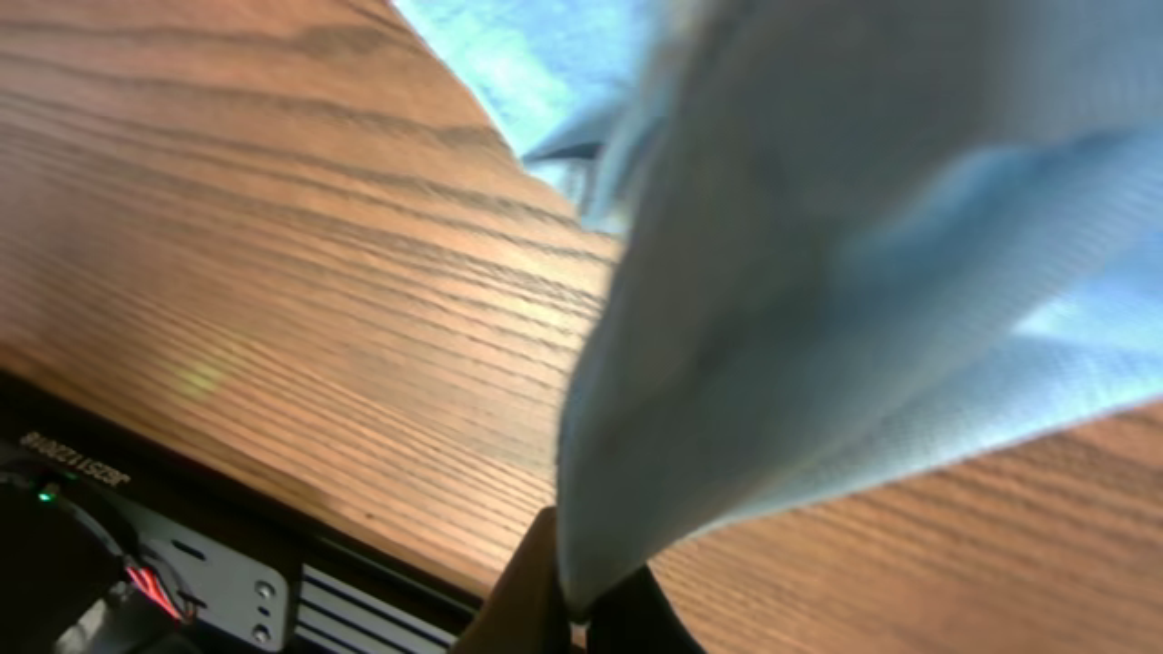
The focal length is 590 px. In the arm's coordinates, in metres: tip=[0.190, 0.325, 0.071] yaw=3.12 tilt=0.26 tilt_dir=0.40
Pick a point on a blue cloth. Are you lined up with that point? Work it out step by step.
Blue cloth: at (878, 166)
Spot straight below the gripper: (643, 318)
Gap right in the image ≈ 0.048 m
Gap up in the image ≈ 0.043 m
Image right, in the arm's axes = (cos(yaw), sin(yaw)) = (cos(3.12), sin(3.12)) = (-1.000, 0.022)
Image up, in the arm's axes = (-sin(yaw), cos(yaw)) = (-0.022, -1.000)
Move = gap right × image right + gap up × image up = 0.048 × (-1.000, 0.022) + 0.043 × (-0.022, -1.000) = (-0.049, -0.042) m
Target = tip + move = (0.190, 0.325) + (-0.049, -0.042) = (0.141, 0.283) m
Distance to move = √((-0.049)² + (-0.042)²) = 0.065 m
Lined up (within 0.02 m)? 0.065 ≥ 0.02, so no
